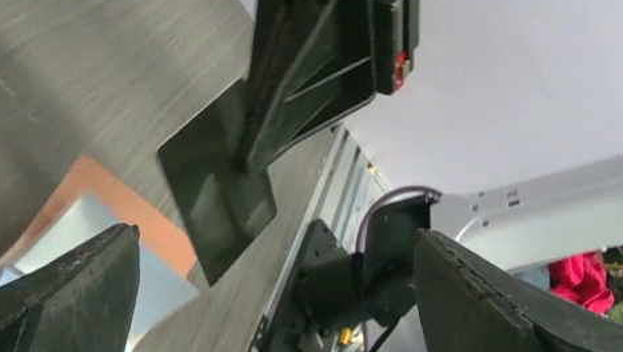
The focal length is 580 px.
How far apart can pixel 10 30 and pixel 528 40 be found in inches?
21.79

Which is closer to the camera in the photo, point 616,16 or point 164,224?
point 164,224

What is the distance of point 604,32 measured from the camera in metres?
0.66

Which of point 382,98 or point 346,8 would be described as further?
point 382,98

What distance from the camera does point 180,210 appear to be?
226 millimetres

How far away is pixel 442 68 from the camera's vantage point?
2.382 feet

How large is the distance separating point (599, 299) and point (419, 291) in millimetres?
830

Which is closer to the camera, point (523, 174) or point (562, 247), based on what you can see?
point (562, 247)

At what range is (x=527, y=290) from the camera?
99 millimetres

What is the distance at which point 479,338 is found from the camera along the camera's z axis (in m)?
0.10

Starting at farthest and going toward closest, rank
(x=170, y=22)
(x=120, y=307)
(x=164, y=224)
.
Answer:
(x=170, y=22)
(x=164, y=224)
(x=120, y=307)

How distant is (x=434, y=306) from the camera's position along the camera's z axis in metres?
0.13

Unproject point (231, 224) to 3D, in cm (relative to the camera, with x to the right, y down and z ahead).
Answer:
(-3.6, 2.1, 25.4)

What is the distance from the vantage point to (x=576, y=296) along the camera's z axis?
880mm

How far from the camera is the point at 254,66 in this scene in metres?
0.25

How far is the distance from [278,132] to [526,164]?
1.943 feet

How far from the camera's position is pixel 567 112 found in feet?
2.36

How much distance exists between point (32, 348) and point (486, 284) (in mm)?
74

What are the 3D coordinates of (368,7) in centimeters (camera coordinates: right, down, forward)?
(2.5, -7.4, 25.4)

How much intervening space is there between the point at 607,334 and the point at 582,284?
898 millimetres

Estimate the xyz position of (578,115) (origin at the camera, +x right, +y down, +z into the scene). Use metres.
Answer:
(0.326, -0.075, 0.717)

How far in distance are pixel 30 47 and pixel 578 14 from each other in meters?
0.57

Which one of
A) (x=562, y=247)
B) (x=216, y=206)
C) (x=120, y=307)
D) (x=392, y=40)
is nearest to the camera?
(x=120, y=307)
